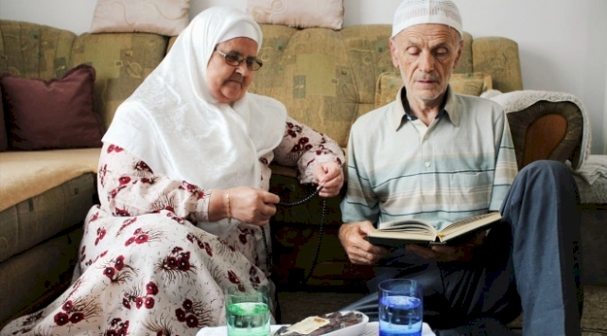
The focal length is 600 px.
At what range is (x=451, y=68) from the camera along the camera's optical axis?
4.82ft

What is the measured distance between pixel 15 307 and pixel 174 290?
0.54 m

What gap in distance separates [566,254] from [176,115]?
3.29ft

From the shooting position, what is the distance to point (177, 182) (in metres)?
1.47

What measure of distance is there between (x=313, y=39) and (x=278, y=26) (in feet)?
0.62

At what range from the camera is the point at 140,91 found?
5.41 ft

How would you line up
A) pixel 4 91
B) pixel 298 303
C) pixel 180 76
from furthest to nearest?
1. pixel 4 91
2. pixel 298 303
3. pixel 180 76

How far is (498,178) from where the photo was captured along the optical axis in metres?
1.40

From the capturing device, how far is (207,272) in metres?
1.36

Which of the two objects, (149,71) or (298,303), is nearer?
(298,303)

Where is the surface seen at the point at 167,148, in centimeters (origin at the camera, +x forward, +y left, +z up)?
(154, 35, 5)

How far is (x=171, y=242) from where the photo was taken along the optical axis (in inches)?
52.4

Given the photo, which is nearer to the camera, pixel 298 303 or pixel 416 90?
pixel 416 90

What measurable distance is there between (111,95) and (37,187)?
41.6 inches

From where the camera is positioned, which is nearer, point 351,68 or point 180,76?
point 180,76

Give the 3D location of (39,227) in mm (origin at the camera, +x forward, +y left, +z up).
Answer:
(1633, 715, -161)

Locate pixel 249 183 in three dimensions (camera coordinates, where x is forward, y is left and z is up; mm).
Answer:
(1625, 146, -41)

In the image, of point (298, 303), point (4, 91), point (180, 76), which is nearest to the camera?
point (180, 76)

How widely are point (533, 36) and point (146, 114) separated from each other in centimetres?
203

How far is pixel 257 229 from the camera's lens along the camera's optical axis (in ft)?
5.45

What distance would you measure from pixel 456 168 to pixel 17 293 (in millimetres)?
1158

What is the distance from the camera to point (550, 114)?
5.86 feet

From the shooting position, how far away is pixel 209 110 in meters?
1.64
